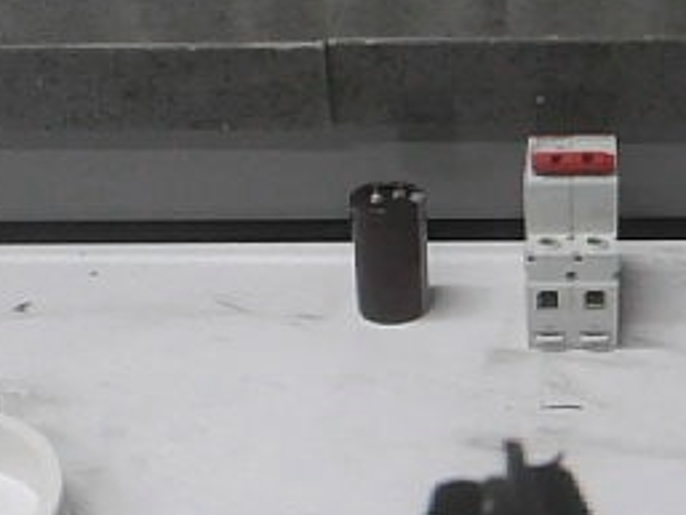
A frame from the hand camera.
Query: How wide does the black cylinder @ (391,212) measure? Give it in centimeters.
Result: 2.7
